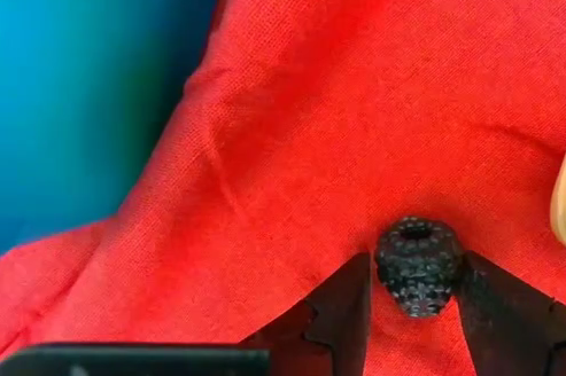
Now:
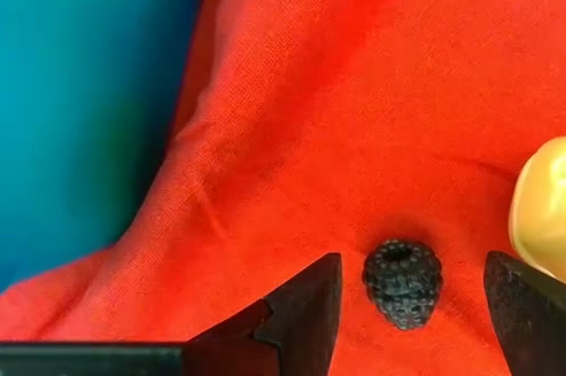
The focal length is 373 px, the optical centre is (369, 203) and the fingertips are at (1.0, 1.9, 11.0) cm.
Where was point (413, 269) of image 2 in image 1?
[433, 251]
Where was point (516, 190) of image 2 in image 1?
[563, 166]
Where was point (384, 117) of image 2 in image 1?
[416, 75]
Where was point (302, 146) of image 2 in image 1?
[325, 102]
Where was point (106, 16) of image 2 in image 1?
out of view
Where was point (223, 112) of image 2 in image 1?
[239, 57]
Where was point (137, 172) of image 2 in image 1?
[154, 126]
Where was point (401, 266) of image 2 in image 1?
[419, 246]
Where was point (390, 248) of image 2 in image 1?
[408, 226]
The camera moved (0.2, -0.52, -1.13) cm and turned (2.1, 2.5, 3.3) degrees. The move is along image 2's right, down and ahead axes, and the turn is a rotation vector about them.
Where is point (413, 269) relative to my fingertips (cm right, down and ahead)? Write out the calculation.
Same point in image 1: (433, 251)
Lens distortion: small
With the camera's turn undone = (433, 251) rotated by (-2.1, -2.5, -3.3) degrees = (420, 261)
Disparity in y = 261 - 269 = -8 px, too small to triangulate
Depth ~ 11.2 cm
Right of the camera = (x - centre x) * depth / focal length = (413 - 369) * 11.2 / 373 = 1.3 cm
Down from the camera = (y - centre y) * depth / focal length = (269 - 203) * 11.2 / 373 = 2.0 cm
From the fingertips = (right, down, depth) - fingertips = (1.3, 2.0, 11.2) - (1.0, 1.9, 11.0) = (0.3, 0.1, 0.2) cm
Between the fingers? yes
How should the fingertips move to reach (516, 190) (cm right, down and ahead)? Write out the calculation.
Same point in image 1: (563, 166)
Lens distortion: small, but the parallax is too slight for a reliable depth
Depth ~ 11.1 cm
Right of the camera = (x - centre x) * depth / focal length = (516 - 369) * 11.1 / 373 = 4.4 cm
Down from the camera = (y - centre y) * depth / focal length = (190 - 203) * 11.1 / 373 = -0.4 cm
From the fingertips = (right, down, depth) - fingertips = (4.4, -0.4, 11.1) - (1.0, 1.9, 11.0) = (3.4, -2.3, 0.1) cm
Between the fingers? no
